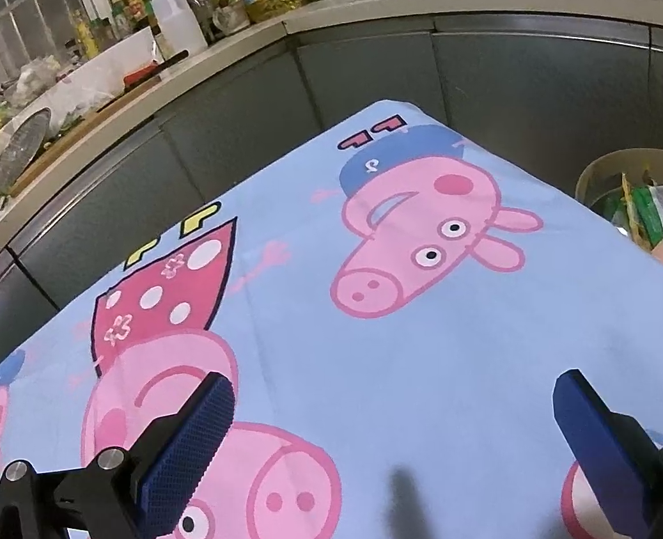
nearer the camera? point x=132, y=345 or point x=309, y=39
Point x=132, y=345.
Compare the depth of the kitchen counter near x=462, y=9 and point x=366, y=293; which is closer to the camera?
Point x=366, y=293.
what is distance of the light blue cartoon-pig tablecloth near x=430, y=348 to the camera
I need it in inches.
9.1 in.
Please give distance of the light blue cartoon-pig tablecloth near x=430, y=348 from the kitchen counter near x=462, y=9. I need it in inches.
22.4 in.
